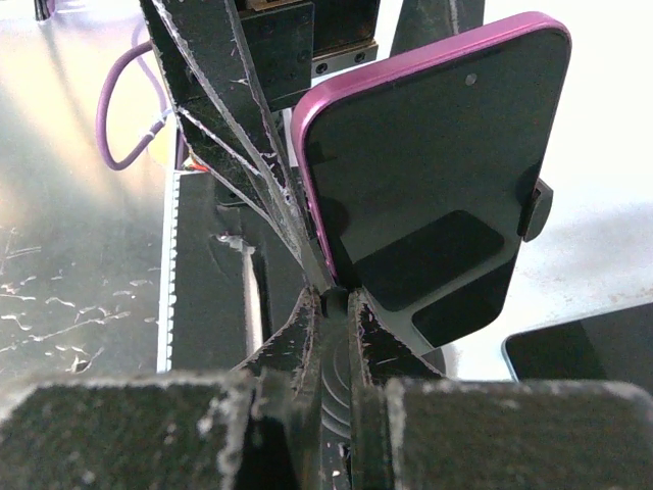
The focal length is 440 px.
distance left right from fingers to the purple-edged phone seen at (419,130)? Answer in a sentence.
I need to move sideways to line up with the purple-edged phone seen at (419,130), and the move is 2.0 centimeters to the right.
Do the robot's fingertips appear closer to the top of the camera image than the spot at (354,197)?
No.
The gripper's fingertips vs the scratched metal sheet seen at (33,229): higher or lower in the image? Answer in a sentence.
In the image, the gripper's fingertips appear lower than the scratched metal sheet seen at (33,229).
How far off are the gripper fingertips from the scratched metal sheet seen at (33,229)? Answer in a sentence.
The gap from the gripper tips to the scratched metal sheet seen at (33,229) is around 36.9 centimeters.
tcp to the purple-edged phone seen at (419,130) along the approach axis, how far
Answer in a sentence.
The purple-edged phone seen at (419,130) lies ahead of the gripper tips, along the gripper axis, by 0.6 centimeters.
